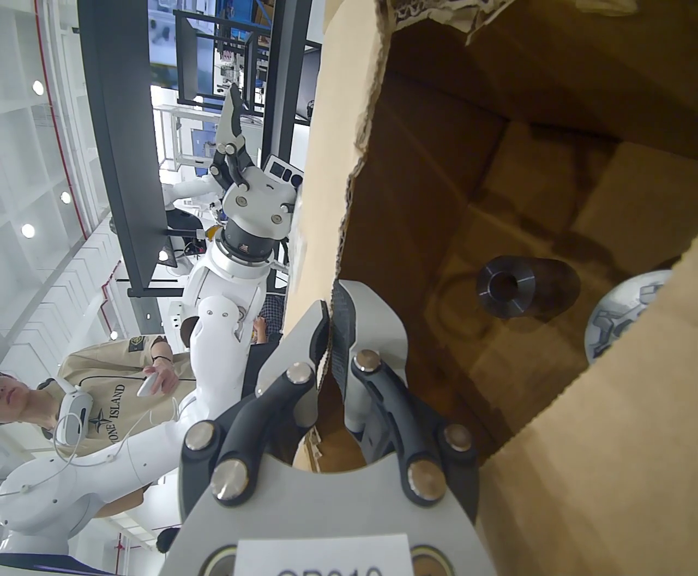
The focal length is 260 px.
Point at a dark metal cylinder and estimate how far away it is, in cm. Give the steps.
Position in the image: (527, 287)
Opposite edges: (476, 285), (580, 292)
Apparent size = √((580 − 476)² + (292 − 285)²) = 104 px
Real size ≈ 6.3 cm
Depth = focal length × real size / apparent size = 260 × 6.3 / 104 = 15.8 cm
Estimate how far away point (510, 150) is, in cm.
20.1
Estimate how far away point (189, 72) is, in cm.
113.9
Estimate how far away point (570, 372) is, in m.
0.162
